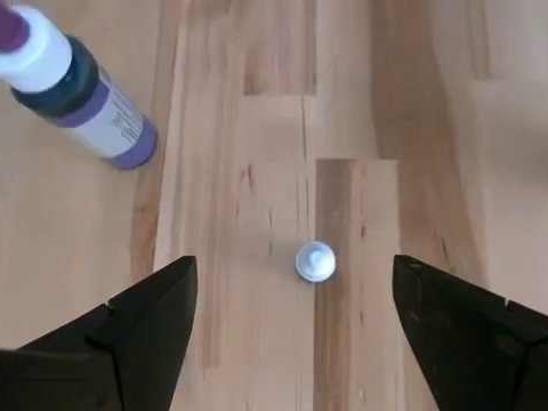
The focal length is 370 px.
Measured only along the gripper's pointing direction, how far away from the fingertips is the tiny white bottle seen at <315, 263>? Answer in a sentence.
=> Along where the gripper points, the separation between its tips and the tiny white bottle seen at <315, 263> is 4.3 cm.
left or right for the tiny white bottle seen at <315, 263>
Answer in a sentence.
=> Relative to the gripper, the tiny white bottle seen at <315, 263> is on the right.
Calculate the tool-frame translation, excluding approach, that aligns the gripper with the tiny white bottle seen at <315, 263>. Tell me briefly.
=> It's 1.1 cm right and 2.2 cm down.
